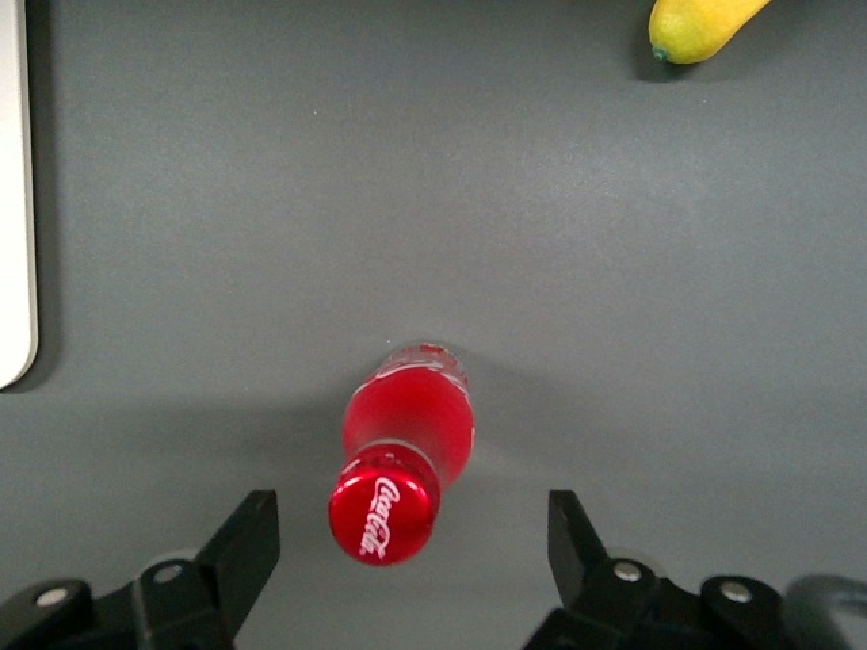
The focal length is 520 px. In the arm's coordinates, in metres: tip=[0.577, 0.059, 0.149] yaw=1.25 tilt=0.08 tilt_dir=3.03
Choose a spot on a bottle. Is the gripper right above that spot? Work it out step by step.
Bottle: at (407, 432)
Spot straight below the gripper: (407, 504)
Error right in the picture ≈ 0.002 m
Error up in the picture ≈ 0.024 m
Picture right, in the arm's axes = (cos(yaw), sin(yaw)) = (cos(1.25), sin(1.25)) = (0.315, 0.949)
Picture up, in the arm's axes = (-sin(yaw), cos(yaw)) = (-0.949, 0.315)
Move = error right · picture right + error up · picture up = 0.002 · (0.315, 0.949) + 0.024 · (-0.949, 0.315) = (-0.022, 0.009) m
Target = tip + move = (0.577, 0.059) + (-0.022, 0.009) = (0.555, 0.068) m
Length of the move = √((-0.022)² + 0.009²) = 0.024 m
Lined up (within 0.02 m)? 0.024 ≥ 0.02, so no
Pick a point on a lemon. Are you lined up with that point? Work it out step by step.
Lemon: at (705, 25)
Spot straight below the gripper: (407, 504)
Error right in the picture ≈ 0.144 m
Error up in the picture ≈ 0.193 m
Picture right, in the arm's axes = (cos(yaw), sin(yaw)) = (cos(1.25), sin(1.25)) = (0.315, 0.949)
Picture up, in the arm's axes = (-sin(yaw), cos(yaw)) = (-0.949, 0.315)
Move = error right · picture right + error up · picture up = 0.144 · (0.315, 0.949) + 0.193 · (-0.949, 0.315) = (-0.138, 0.197) m
Target = tip + move = (0.577, 0.059) + (-0.138, 0.197) = (0.439, 0.256) m
Length of the move = √((-0.138)² + 0.197²) = 0.241 m
Lined up (within 0.02 m)? 0.241 ≥ 0.02, so no
